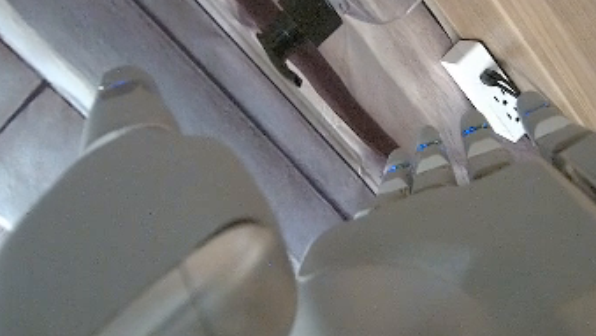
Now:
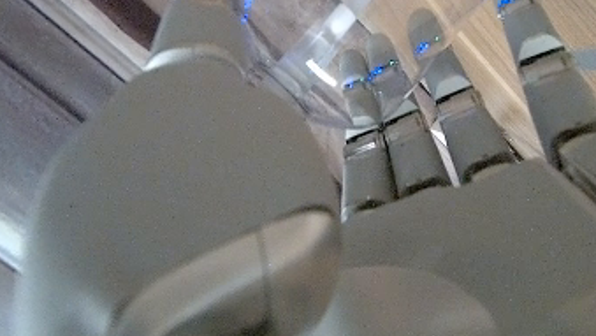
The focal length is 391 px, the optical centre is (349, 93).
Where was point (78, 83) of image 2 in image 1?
out of view
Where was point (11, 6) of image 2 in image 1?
out of view
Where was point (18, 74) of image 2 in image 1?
out of view
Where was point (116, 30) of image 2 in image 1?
out of view
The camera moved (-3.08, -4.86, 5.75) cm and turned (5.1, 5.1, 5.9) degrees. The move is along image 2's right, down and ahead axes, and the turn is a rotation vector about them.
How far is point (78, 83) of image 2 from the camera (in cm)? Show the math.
Same point in image 1: out of view, so can't triangulate
Depth ≈ 36.9 cm
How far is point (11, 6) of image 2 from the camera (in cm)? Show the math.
Same point in image 1: out of view, so can't triangulate
Depth ≈ 35.5 cm
